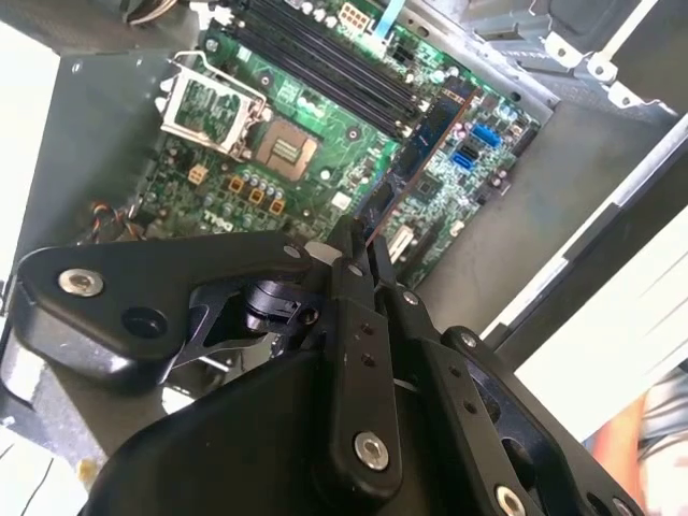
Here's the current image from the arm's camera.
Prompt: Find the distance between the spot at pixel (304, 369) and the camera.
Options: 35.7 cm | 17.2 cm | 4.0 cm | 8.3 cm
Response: 8.3 cm

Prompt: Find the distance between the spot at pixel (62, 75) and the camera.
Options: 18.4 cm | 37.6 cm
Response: 18.4 cm

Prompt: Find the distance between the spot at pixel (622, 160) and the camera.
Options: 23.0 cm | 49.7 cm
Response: 23.0 cm

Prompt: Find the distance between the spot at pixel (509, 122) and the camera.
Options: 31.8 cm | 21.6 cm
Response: 31.8 cm

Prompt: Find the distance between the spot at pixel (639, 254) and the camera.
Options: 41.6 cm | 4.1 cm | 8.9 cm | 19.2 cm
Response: 19.2 cm

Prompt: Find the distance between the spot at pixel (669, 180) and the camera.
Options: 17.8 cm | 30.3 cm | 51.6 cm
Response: 17.8 cm

